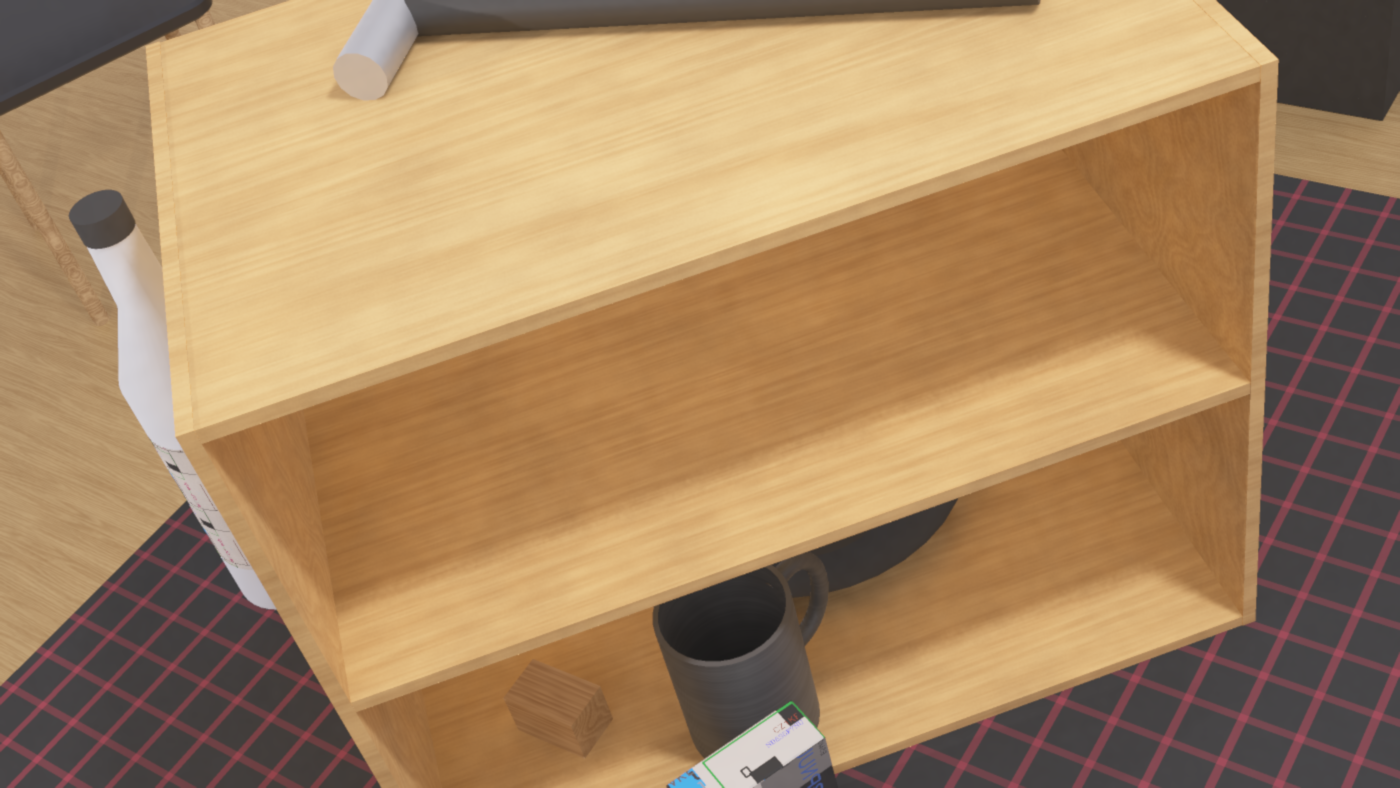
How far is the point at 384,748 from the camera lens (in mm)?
833

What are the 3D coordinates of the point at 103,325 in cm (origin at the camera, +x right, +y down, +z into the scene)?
(-103.6, -11.9, 297.6)

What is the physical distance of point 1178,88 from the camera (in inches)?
27.39

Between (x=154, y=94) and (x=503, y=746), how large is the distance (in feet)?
1.329

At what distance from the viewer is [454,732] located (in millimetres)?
993

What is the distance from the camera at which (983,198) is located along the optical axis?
0.957 meters

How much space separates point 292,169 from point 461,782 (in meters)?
0.375

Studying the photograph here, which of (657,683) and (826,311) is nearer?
(826,311)

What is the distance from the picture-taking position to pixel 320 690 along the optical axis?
1.046 m

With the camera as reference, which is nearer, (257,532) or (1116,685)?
(257,532)

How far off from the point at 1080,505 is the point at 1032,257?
183mm

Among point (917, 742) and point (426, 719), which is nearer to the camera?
point (917, 742)

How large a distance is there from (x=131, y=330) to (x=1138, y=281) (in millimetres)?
550

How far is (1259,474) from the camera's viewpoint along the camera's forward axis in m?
0.866

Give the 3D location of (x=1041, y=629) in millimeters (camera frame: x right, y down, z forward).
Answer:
(192, 132, 964)

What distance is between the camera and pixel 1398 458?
1.009 m

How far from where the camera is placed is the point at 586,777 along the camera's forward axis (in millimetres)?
953
